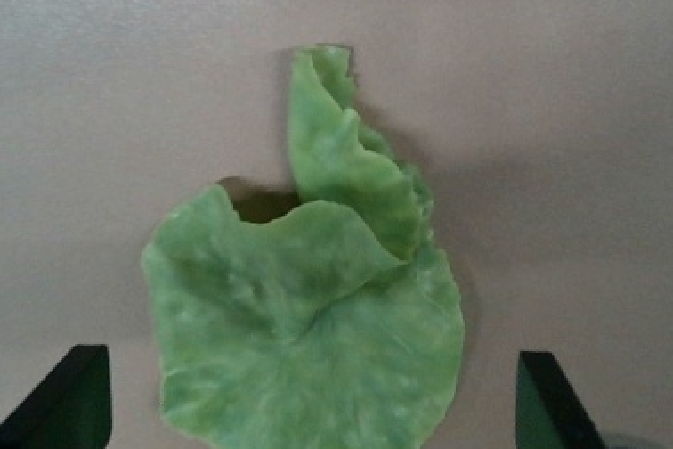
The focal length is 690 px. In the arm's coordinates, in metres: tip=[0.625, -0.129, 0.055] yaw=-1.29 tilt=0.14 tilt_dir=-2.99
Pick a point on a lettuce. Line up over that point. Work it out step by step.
Lettuce: pixel (308, 350)
Going straight down, the gripper lands at: (326, 294)
Gap right in the image ≈ -0.007 m
Gap up in the image ≈ -0.028 m
Image right, in the arm's axes = (cos(yaw), sin(yaw)) = (cos(-1.29), sin(-1.29)) = (0.277, -0.961)
Image up, in the arm's axes = (-sin(yaw), cos(yaw)) = (0.961, 0.277)
Move = gap right · image right + gap up · image up = -0.007 · (0.277, -0.961) + (-0.028) · (0.961, 0.277) = (-0.029, -0.001) m
Target = tip + move = (0.625, -0.129) + (-0.029, -0.001) = (0.596, -0.130) m
Length of the move = √((-0.029)² + (-0.001)²) = 0.029 m
Lined up before the move (within 0.02 m)? 0.029 ≥ 0.02, so no
